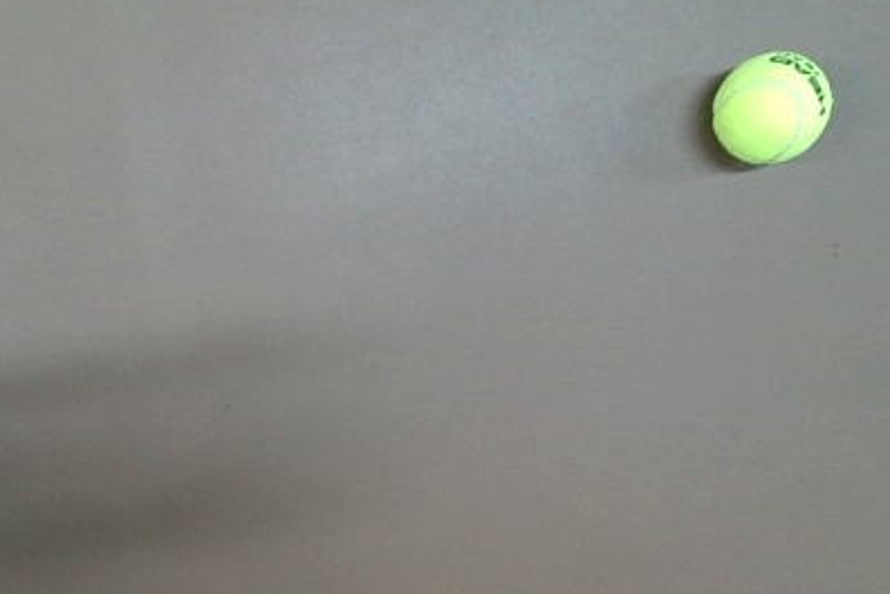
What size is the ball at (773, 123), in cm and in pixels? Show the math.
Real size ~ 6.5 cm
Opposite edges: (773, 52), (773, 162)
Size in pixels = 162 - 52 = 110 px
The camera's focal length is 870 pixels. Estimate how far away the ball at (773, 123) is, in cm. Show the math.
Depth = focal length * real size / size in pixels = 870 * 6.5 / 110 = 51.4 cm
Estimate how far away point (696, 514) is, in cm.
63.4
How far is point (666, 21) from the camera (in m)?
0.56
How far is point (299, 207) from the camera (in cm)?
58.4
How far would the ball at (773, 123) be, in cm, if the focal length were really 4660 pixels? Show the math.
Depth = focal length * real size / size in pixels = 4660 * 6.5 / 110 = 275.4 cm
